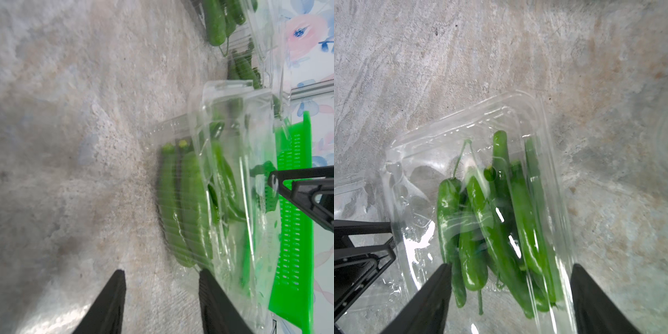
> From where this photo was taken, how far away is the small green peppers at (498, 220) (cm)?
approximately 14.1cm
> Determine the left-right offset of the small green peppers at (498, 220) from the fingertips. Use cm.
left 1.5cm
